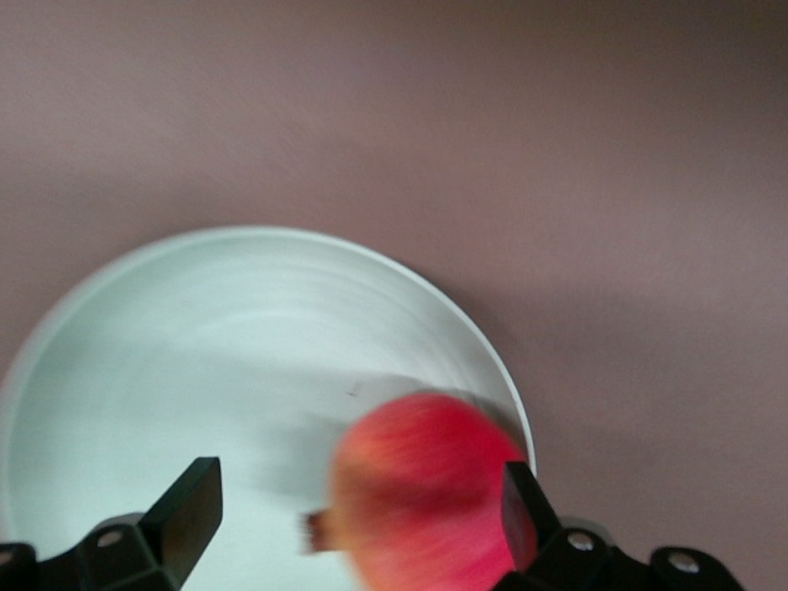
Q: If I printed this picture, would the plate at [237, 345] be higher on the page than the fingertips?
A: yes
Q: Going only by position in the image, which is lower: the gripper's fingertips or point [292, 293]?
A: the gripper's fingertips
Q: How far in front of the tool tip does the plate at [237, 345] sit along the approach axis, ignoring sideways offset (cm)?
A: 5.0
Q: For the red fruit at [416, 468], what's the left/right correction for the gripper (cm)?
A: 1.8 to the right
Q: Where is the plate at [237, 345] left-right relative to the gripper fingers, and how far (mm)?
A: 59 to the left
